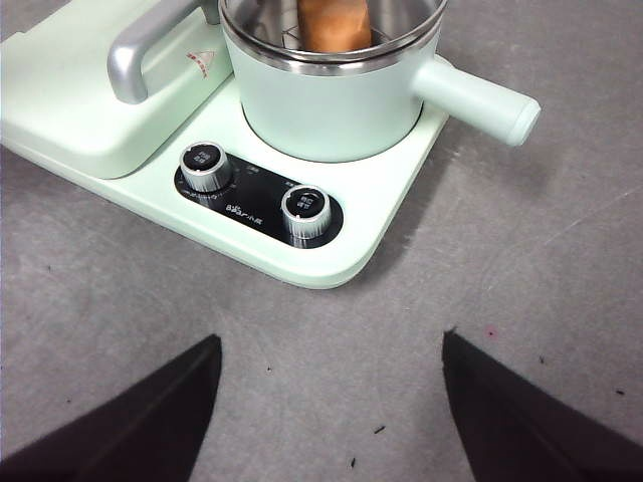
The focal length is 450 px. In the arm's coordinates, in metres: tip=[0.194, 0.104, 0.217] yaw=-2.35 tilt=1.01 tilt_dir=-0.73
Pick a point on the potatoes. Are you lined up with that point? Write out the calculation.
Potatoes: pixel (335, 21)
Spot straight below the gripper: (351, 476)
Gap right in the picture ≈ -0.002 m
Gap up in the picture ≈ 0.261 m
Picture right, in the arm's axes = (cos(yaw), sin(yaw)) = (cos(-2.35), sin(-2.35)) = (-0.703, -0.711)
Picture up, in the arm's axes = (-sin(yaw), cos(yaw)) = (0.711, -0.703)
Move = gap right × picture right + gap up × picture up = -0.002 × (-0.703, -0.711) + 0.261 × (0.711, -0.703) = (0.187, -0.182) m
New position = tip + move = (0.194, 0.104) + (0.187, -0.182) = (0.381, -0.078) m
Distance to move = √(0.187² + (-0.182)²) = 0.261 m
Lined up (within 0.02 m)? 0.261 ≥ 0.02, so no
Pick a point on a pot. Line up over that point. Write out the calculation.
Pot: pixel (331, 110)
Spot straight below the gripper: (351, 476)
Gap right in the picture ≈ -0.007 m
Gap up in the picture ≈ 0.202 m
Picture right, in the arm's axes = (cos(yaw), sin(yaw)) = (cos(-2.35), sin(-2.35)) = (-0.703, -0.711)
Picture up, in the arm's axes = (-sin(yaw), cos(yaw)) = (0.711, -0.703)
Move = gap right × picture right + gap up × picture up = -0.007 × (-0.703, -0.711) + 0.202 × (0.711, -0.703) = (0.149, -0.137) m
New position = tip + move = (0.194, 0.104) + (0.149, -0.137) = (0.343, -0.033) m
Distance to move = √(0.149² + (-0.137)²) = 0.202 m
Lined up to begin with (within 0.02 m)? 0.202 ≥ 0.02, so no
